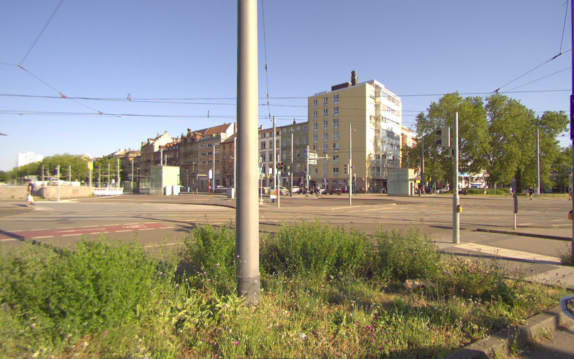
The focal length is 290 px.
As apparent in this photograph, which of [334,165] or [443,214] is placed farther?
[334,165]

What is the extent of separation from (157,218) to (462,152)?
7196 cm

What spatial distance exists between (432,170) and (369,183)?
13676 millimetres

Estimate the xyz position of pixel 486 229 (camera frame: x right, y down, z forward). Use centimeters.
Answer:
(672, 158, 1000)

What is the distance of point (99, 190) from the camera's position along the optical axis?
44.1 meters

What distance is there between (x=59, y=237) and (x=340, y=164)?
61691mm

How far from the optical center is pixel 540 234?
9.02 metres

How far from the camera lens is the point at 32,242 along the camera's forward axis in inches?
299

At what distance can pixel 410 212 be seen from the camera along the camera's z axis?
52.6 ft

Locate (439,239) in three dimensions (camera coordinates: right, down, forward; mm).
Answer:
(4255, 1577, 8341)

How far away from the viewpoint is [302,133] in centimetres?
7421

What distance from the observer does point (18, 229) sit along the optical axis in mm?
9597

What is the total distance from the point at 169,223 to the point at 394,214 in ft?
34.8

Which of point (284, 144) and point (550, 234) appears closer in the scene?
point (550, 234)

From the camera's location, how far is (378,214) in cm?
1478

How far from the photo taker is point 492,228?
10055mm

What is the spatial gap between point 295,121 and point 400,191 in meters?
36.7

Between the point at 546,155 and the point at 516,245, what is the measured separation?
225 ft

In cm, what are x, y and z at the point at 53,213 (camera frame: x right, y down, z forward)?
(-1189, 154, 1486)

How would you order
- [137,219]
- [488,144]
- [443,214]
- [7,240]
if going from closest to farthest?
[7,240], [137,219], [443,214], [488,144]

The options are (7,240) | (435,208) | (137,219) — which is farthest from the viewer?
(435,208)

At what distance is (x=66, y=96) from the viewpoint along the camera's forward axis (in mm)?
13610

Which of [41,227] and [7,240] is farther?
[41,227]
